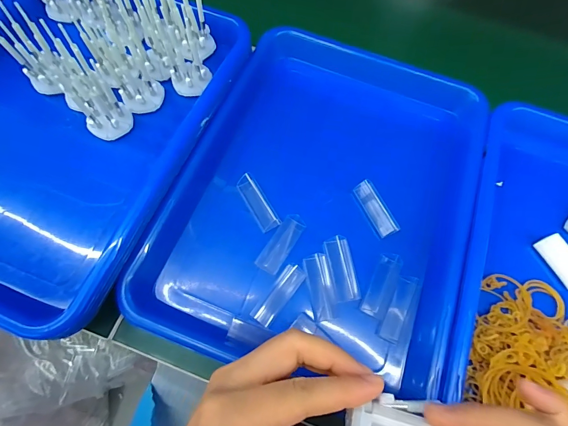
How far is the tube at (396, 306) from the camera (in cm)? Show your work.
Endpoints: (412, 277), (386, 340)
Physical size ≈ 5.6 cm
Size in the image = √((412 - 386)² + (340 - 277)²) = 68 px
Focal length ≈ 320 px
Depth = focal length × physical size / size in the image = 320 × 5.6 / 68 = 26.4 cm
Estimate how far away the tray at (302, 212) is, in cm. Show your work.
Endpoints: (293, 28), (224, 362)
Physical size ≈ 32.0 cm
Size in the image = √((293 - 224)² + (362 - 28)²) = 341 px
Depth = focal length × physical size / size in the image = 320 × 32.0 / 341 = 30.0 cm
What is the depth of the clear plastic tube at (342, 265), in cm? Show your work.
Endpoints: (333, 237), (350, 301)
Physical size ≈ 5.6 cm
Size in the image = √((350 - 333)² + (301 - 237)²) = 66 px
Depth = focal length × physical size / size in the image = 320 × 5.6 / 66 = 27.2 cm
